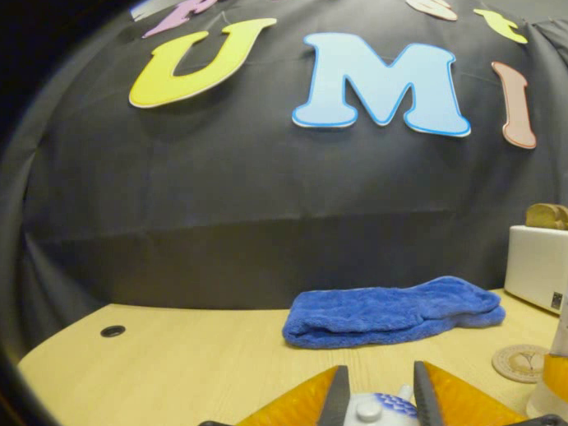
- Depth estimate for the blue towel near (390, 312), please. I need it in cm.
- 33.6 centimetres
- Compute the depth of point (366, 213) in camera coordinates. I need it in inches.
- 18.2 inches
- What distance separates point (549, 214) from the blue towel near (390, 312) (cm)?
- 35.4 centimetres
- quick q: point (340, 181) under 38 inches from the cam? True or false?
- True
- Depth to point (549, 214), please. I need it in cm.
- 28.1 centimetres
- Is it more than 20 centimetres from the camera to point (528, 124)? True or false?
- True
